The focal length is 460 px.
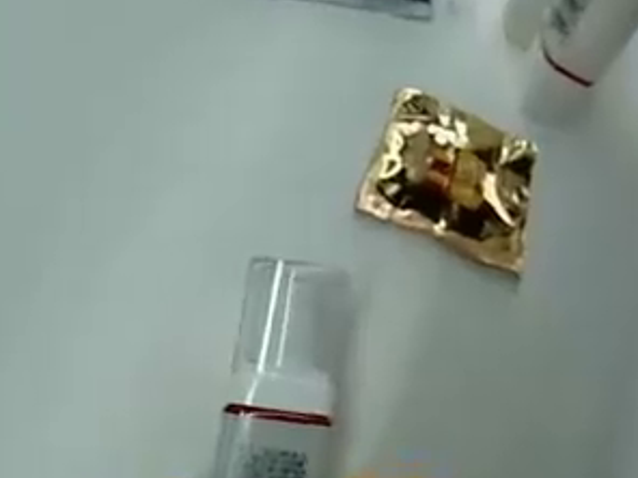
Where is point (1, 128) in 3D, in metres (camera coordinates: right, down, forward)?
(-0.133, -0.053, 0.158)

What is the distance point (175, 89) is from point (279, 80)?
42 mm

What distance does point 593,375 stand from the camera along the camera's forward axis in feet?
0.475

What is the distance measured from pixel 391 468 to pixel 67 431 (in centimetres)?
10.2

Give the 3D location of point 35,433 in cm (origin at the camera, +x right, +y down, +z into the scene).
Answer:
(-8.9, 6.1, 11.6)

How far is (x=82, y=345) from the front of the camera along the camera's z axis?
129 millimetres

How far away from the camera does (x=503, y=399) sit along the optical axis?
0.138 m

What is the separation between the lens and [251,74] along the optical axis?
0.582ft

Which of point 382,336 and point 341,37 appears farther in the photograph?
point 341,37

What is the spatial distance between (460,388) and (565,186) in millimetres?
100

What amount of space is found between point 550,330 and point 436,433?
5.8 cm

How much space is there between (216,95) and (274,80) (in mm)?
24

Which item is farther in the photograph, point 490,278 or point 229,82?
point 229,82

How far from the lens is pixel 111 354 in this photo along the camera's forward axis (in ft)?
0.425

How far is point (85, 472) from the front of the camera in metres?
0.114

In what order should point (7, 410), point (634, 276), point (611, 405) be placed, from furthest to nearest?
point (634, 276) → point (611, 405) → point (7, 410)

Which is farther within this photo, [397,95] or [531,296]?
[397,95]

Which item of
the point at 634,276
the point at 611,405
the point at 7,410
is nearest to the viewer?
the point at 7,410

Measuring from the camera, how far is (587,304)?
156 millimetres

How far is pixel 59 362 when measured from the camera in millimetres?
126

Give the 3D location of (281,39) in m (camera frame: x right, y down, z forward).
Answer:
(-0.014, -0.088, 0.187)

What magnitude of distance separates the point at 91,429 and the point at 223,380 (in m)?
0.045

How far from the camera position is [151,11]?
19.0 cm
